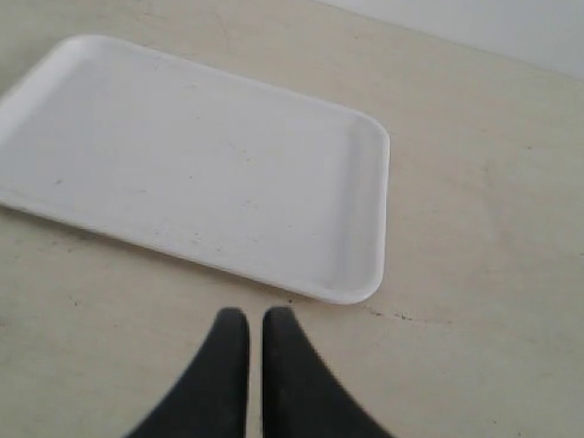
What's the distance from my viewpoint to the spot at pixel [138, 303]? 305 mm.
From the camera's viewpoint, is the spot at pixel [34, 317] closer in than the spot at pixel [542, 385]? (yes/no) Yes.
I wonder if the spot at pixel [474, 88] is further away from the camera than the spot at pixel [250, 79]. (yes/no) Yes.
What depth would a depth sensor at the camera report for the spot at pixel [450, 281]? 372 mm.
